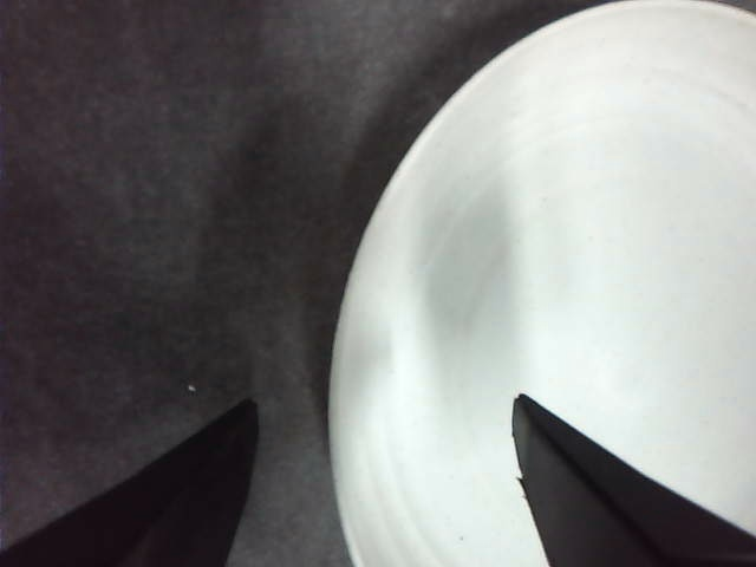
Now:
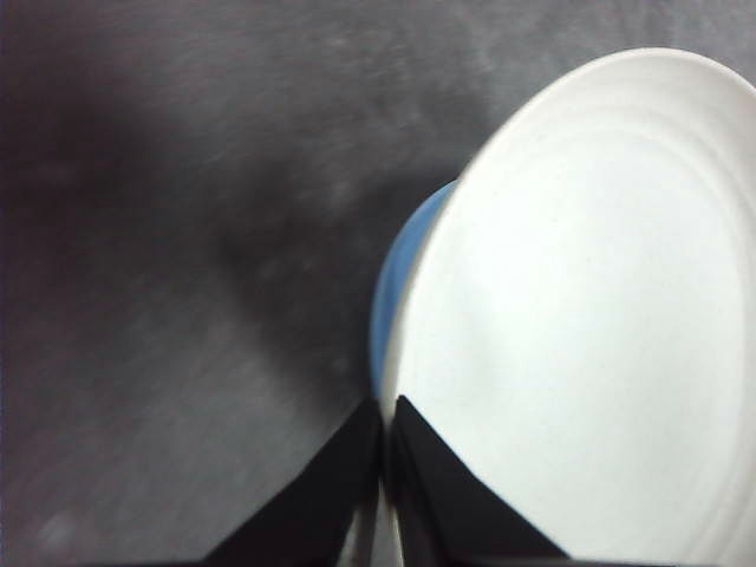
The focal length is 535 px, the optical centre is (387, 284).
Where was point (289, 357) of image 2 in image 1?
out of view
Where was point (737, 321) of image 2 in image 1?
out of view
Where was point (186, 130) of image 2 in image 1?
out of view
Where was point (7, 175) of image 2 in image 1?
out of view
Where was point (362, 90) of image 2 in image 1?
out of view
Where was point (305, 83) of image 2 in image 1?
out of view
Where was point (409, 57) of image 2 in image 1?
out of view
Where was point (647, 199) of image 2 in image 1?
out of view
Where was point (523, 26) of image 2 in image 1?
out of view
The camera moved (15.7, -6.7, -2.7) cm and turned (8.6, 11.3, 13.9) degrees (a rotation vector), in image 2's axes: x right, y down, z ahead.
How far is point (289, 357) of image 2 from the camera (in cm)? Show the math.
Match in image 1: out of view, so can't triangulate
Depth by eye ≈ 25.3 cm
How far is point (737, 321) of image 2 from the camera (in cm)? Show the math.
Match in image 1: out of view, so can't triangulate
Depth by eye ≈ 21.8 cm
